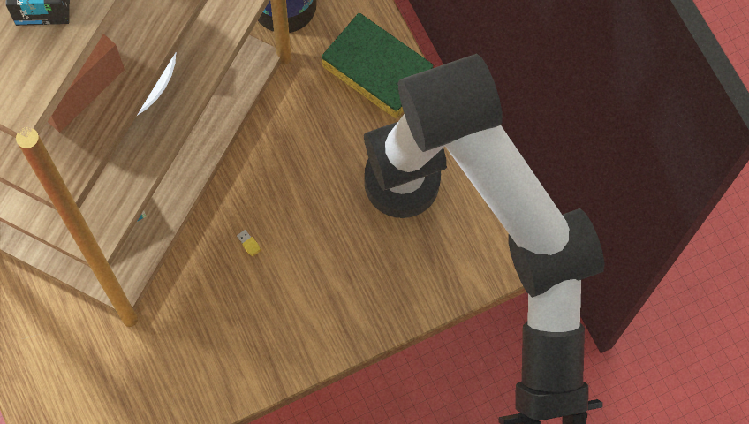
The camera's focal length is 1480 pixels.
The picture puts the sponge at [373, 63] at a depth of 1.69m.
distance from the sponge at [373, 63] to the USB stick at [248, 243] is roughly 0.25m
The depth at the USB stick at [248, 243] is 1.64m.
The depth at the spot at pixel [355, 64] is 1.68m.
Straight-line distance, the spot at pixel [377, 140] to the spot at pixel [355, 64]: 0.17m.
